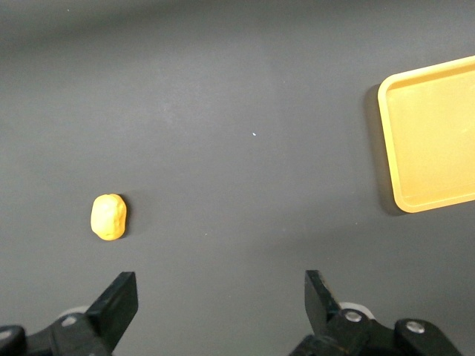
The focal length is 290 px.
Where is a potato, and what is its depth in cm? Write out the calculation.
Location: (108, 216)
Opposite edges: (109, 193), (109, 240)
Size in pixels = 240 - 193 = 47 px
Real size: about 9.2 cm
Distance from the camera = focal length * real size / size in pixels = 290 * 9.2 / 47 = 56.8 cm
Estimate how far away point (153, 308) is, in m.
0.615
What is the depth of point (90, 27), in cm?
54.4
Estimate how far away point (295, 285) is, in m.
0.602
